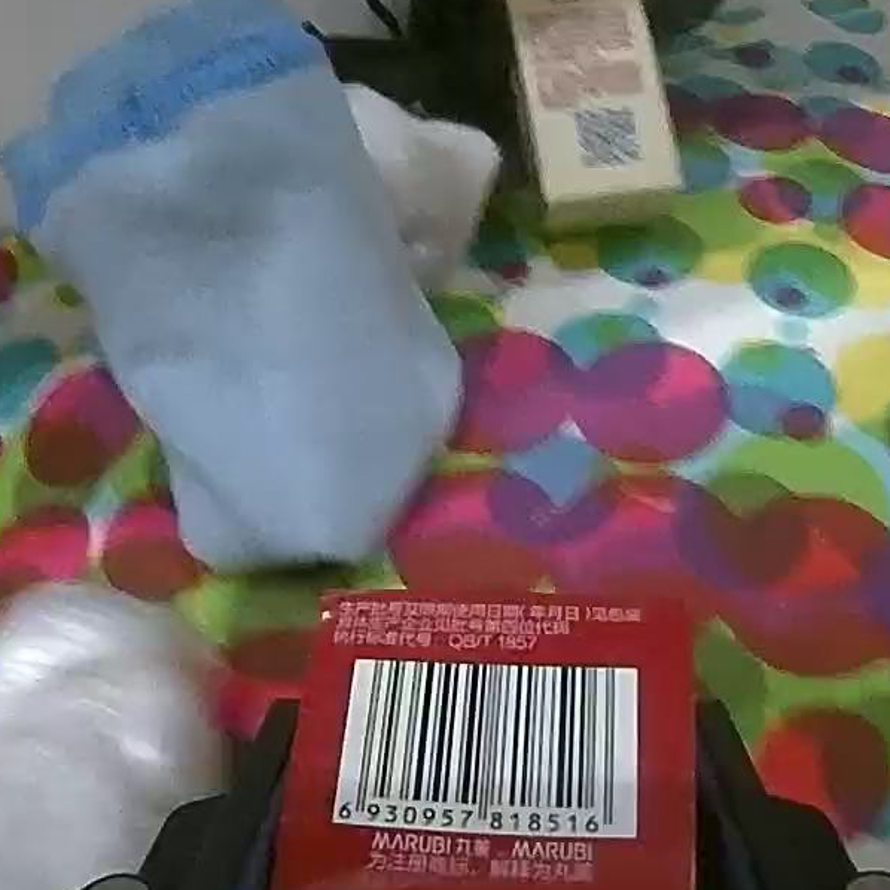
If this image were displayed normally, would the blue sock seen at (201, 180) show up on the left or right half? Answer: left
To slide the blue sock seen at (201, 180) toward the centre of the photo, which side of it should you push on, right or left? Answer: left
